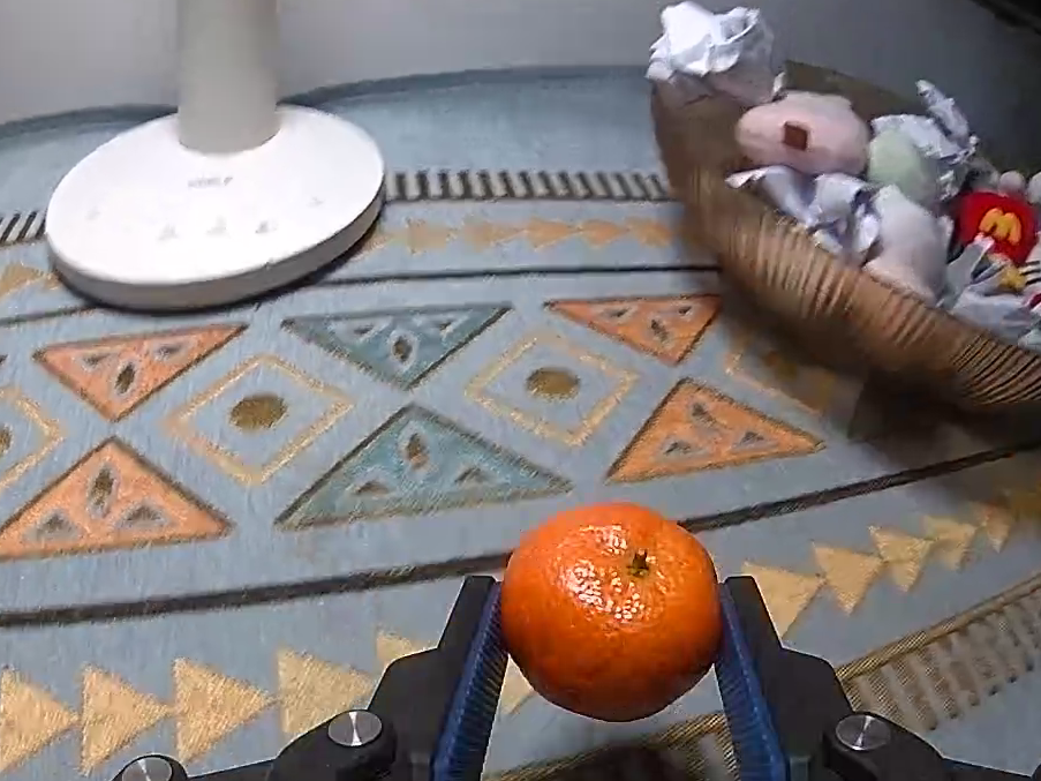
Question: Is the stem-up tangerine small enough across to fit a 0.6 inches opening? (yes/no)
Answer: no

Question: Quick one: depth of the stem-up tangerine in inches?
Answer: 3.9 inches

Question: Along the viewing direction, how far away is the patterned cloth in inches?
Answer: 7.6 inches

